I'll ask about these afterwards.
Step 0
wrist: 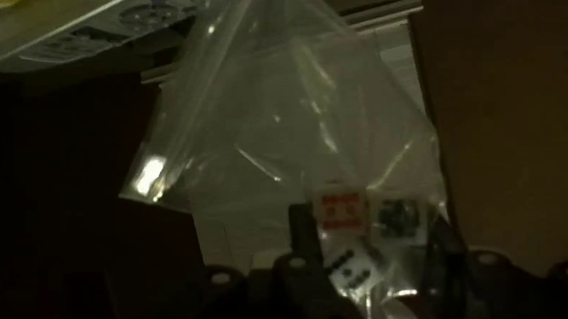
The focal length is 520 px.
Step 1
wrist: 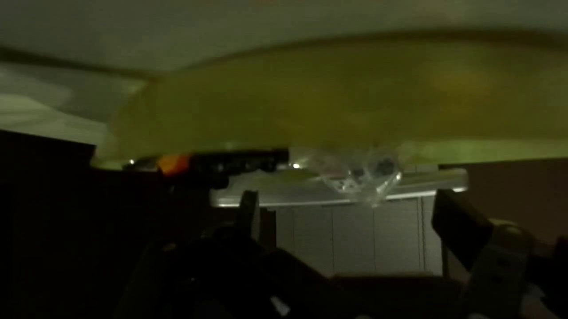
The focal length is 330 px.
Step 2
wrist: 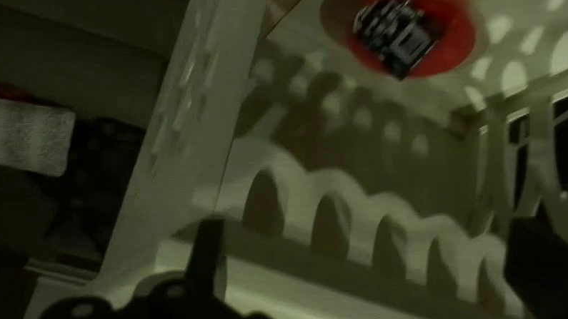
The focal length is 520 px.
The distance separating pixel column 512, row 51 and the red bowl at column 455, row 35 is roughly 3.5 inches.
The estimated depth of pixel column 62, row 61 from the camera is 62.0 inches.
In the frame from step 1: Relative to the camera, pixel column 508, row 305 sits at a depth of 2.9 inches.
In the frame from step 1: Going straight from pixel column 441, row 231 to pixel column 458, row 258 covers 0.7 inches.
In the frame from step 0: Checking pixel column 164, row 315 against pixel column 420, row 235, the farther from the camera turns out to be pixel column 420, row 235.
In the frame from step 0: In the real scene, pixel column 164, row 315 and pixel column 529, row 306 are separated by 2.8 inches, point to point.
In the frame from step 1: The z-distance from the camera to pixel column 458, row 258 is 5.3 inches.
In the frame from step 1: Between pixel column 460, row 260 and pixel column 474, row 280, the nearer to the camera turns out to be pixel column 474, row 280.
